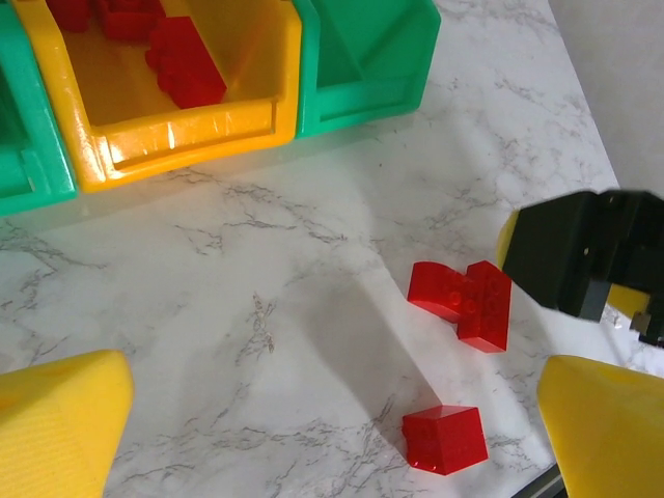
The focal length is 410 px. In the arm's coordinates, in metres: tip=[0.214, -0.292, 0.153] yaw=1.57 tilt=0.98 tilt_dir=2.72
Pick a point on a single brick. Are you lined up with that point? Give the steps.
Single brick: at (444, 438)
Spot straight below the gripper: (193, 381)
Offset right in the picture ≈ 0.142 m
Offset up in the picture ≈ -0.030 m
Picture right, in the arm's axes = (cos(yaw), sin(yaw)) = (cos(1.57), sin(1.57)) = (0.001, 1.000)
Picture up, in the arm's axes = (-sin(yaw), cos(yaw)) = (-1.000, 0.001)
Move = offset right · picture right + offset up · picture up = 0.142 · (0.001, 1.000) + (-0.030) · (-1.000, 0.001) = (0.030, 0.142) m
Target = tip + move = (0.214, -0.292) + (0.030, 0.142) = (0.244, -0.150) m
Distance to move = √(0.030² + 0.142²) = 0.145 m
Lined up (within 0.02 m)? 0.145 ≥ 0.02, so no
